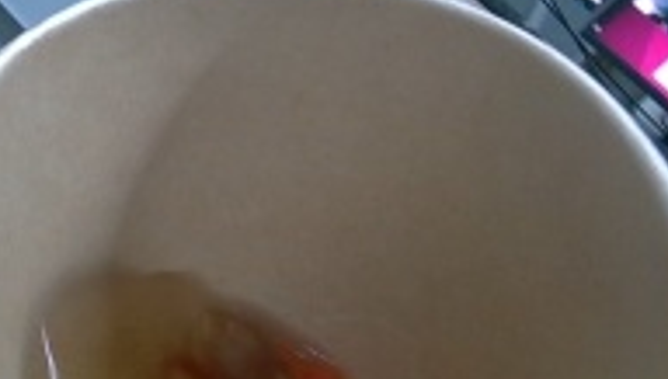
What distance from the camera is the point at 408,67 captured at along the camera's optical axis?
0.104 metres

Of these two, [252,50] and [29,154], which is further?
[252,50]

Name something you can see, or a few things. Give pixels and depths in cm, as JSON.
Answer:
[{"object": "cup", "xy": [339, 304], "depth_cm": 13.2}]

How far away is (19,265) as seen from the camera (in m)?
0.087

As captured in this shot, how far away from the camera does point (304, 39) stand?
10.6 cm

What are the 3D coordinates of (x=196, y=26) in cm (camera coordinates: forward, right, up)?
(9.9, -1.8, 2.2)

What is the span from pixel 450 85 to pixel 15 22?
1.700 meters

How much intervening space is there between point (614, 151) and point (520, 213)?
15 mm

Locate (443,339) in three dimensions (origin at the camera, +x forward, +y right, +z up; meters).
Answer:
(0.116, 0.015, -0.022)

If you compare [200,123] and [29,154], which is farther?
[200,123]

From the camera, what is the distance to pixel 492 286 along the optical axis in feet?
0.342

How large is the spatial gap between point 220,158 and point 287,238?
0.020 m

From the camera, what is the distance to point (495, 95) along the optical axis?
9.9 centimetres

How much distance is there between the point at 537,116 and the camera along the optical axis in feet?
0.315

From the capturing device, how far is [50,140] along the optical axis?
0.088 m

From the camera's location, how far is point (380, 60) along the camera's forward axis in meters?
0.105

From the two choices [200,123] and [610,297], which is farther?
[200,123]
